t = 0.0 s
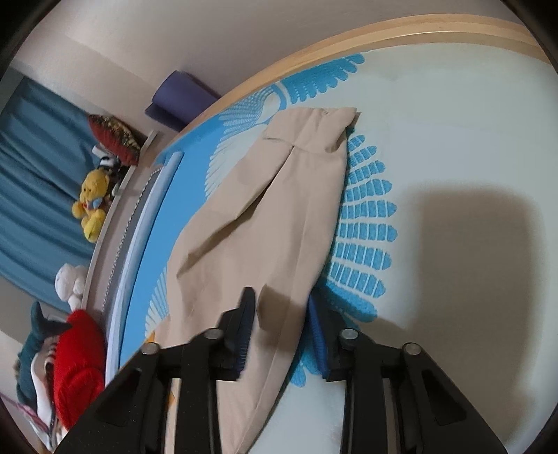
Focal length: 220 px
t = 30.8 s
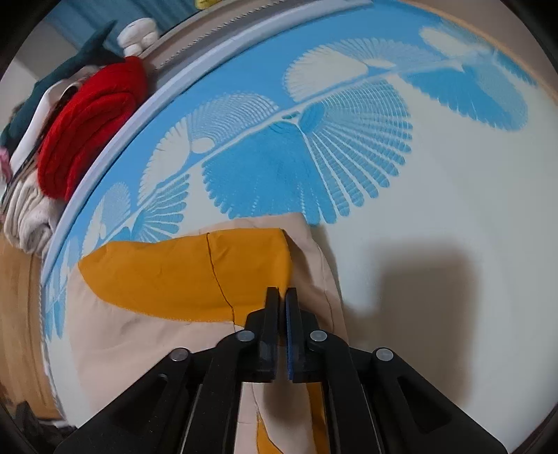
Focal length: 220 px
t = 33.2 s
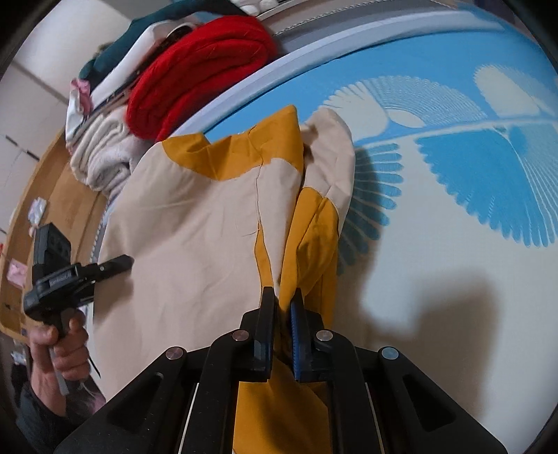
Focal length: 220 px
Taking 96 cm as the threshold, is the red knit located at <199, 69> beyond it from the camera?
No.
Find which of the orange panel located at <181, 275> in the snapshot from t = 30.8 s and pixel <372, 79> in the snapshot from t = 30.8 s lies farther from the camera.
Pixel <372, 79> in the snapshot from t = 30.8 s.
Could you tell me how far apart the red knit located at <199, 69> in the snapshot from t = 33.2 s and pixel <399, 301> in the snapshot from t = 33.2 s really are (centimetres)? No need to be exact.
~69 cm.
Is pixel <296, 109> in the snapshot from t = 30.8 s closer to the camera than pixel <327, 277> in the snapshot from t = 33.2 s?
No.
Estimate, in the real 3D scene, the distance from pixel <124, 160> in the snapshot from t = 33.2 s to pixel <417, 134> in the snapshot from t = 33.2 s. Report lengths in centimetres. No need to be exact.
~91 cm.
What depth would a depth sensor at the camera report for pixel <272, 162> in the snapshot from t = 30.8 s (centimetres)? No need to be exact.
~21 cm.
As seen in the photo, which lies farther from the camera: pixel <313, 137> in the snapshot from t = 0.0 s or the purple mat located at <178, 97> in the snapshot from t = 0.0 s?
The purple mat located at <178, 97> in the snapshot from t = 0.0 s.
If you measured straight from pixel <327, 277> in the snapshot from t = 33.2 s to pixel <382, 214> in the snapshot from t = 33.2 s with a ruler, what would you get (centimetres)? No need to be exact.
~9 cm.
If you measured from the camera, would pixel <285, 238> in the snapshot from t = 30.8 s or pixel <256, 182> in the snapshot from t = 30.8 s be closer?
Pixel <285, 238> in the snapshot from t = 30.8 s.
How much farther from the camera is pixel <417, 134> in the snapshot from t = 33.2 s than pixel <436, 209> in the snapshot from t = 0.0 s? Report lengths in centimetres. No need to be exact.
10 cm.
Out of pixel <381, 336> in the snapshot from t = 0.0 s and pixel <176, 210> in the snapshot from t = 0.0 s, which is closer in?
Pixel <381, 336> in the snapshot from t = 0.0 s.
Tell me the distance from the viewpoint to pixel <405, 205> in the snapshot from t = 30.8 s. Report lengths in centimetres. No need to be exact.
~15 cm.
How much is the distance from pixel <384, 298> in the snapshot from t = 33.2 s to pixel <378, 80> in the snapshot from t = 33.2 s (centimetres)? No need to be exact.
~33 cm.
